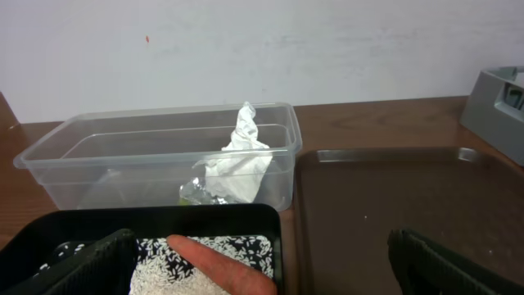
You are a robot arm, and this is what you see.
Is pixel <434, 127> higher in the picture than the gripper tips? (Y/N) Y.
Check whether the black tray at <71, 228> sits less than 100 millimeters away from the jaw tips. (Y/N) N
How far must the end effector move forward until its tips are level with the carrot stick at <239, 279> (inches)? Roughly 3.4 inches.
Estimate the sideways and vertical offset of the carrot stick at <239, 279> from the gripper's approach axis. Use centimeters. Shift 2.1 centimeters left and 13.3 centimeters down.
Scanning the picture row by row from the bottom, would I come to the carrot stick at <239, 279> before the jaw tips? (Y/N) Y.
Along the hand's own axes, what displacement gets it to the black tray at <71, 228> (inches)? Move the gripper 8.6 inches left, 5.6 inches down and 6.2 inches forward.
